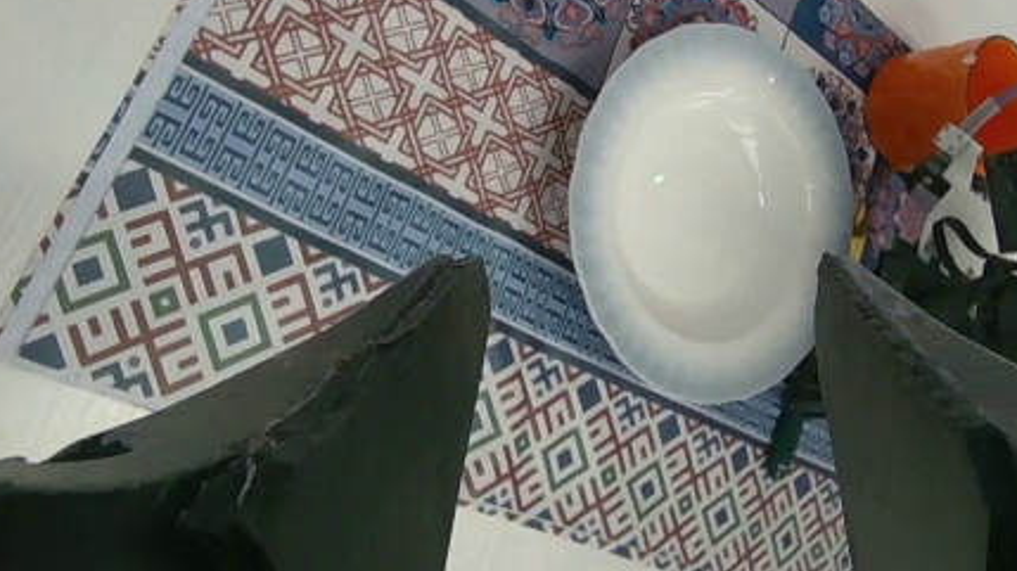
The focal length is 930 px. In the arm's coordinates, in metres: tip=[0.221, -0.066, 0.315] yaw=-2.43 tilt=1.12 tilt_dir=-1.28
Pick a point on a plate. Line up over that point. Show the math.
Plate: pixel (710, 178)
Where the gripper would land: (182, 253)
Gap right in the image ≈ 0.280 m
Gap up in the image ≈ 0.045 m
Image right, in the arm's axes = (cos(yaw), sin(yaw)) = (cos(-2.43), sin(-2.43)) = (-0.757, -0.653)
Image up, in the arm's axes = (-sin(yaw), cos(yaw)) = (0.653, -0.757)
Move = gap right × image right + gap up × image up = 0.280 × (-0.757, -0.653) + 0.045 × (0.653, -0.757) = (-0.183, -0.217) m
New position = tip + move = (0.221, -0.066) + (-0.183, -0.217) = (0.038, -0.283) m
Length of the move = √((-0.183)² + (-0.217)²) = 0.284 m
Lined up before the move (within 0.02 m)? 0.284 ≥ 0.02, so no
